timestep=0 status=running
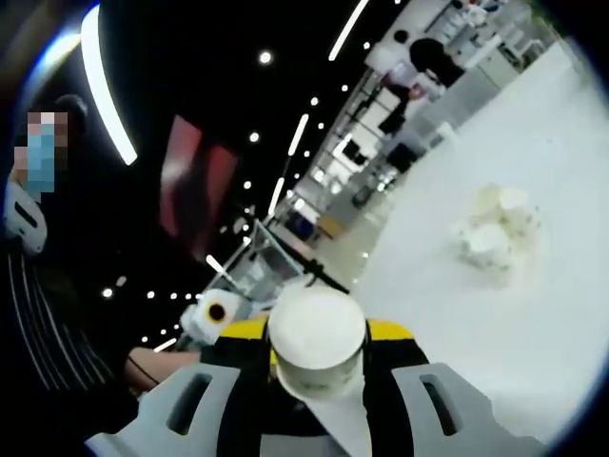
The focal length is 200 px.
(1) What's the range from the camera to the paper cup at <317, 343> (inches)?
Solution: 3.4 inches
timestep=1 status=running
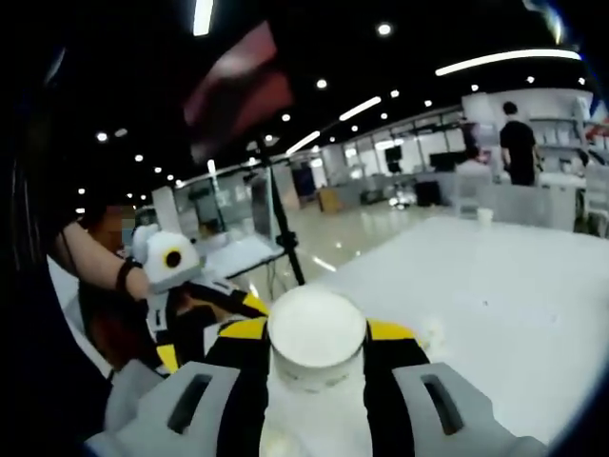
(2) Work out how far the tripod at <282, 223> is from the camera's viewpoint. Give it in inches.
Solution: 29.5 inches
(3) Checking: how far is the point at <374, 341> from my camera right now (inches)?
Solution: 3.3 inches
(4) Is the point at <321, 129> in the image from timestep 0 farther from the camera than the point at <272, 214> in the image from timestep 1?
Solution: Yes
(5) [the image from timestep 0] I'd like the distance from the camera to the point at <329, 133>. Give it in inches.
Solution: 204.8 inches
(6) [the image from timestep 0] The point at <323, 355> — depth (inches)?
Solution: 3.2 inches
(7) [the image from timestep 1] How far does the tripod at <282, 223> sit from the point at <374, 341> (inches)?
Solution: 27.1 inches
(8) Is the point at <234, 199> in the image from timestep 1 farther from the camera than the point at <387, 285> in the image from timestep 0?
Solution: Yes
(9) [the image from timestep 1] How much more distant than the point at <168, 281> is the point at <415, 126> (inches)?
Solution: 173.6 inches
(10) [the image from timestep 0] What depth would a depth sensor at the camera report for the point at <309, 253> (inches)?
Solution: 221.4 inches
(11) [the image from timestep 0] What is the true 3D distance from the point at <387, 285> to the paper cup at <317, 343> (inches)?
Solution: 18.3 inches
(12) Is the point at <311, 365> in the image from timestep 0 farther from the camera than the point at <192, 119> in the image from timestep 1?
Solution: No
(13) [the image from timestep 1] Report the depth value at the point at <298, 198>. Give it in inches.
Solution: 222.6 inches
